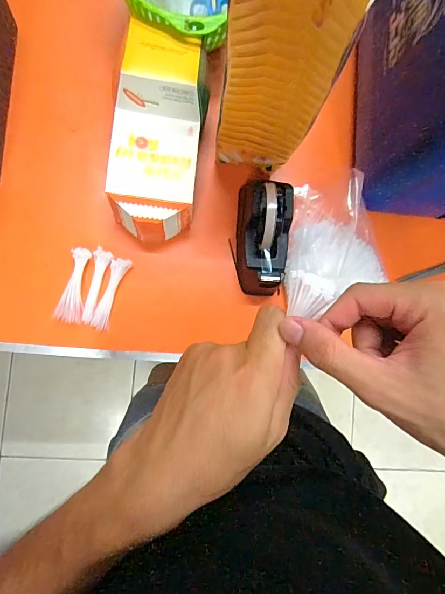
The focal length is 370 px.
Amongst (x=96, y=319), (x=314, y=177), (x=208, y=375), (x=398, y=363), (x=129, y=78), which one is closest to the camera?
(x=398, y=363)

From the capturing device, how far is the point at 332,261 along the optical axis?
51.9 cm

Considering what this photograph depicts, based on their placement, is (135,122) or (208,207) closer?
(135,122)

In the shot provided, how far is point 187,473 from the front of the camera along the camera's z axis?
0.681 ft

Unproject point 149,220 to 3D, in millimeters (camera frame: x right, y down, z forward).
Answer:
(-92, -97, 472)

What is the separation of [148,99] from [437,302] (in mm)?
414

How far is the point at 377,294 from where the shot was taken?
0.199 metres

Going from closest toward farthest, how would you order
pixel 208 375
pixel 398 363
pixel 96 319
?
pixel 398 363 < pixel 208 375 < pixel 96 319

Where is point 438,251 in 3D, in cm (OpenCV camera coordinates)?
(34.2, -7.1, 58.9)

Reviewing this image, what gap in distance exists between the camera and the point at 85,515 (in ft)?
0.764

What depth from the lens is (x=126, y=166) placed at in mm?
465

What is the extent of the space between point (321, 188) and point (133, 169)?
282mm

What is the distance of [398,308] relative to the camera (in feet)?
0.628

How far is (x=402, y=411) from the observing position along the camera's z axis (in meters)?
0.183

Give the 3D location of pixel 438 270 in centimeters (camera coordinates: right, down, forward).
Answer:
(33.8, -4.1, 58.4)

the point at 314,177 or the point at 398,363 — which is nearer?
the point at 398,363

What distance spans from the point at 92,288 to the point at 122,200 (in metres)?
0.129

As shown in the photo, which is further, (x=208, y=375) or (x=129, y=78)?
(x=129, y=78)

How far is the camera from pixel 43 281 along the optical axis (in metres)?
0.542

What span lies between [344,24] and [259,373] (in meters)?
0.262

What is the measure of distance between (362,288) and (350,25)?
0.693 feet

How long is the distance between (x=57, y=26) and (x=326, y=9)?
466 millimetres

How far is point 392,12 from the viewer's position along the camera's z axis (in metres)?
0.451
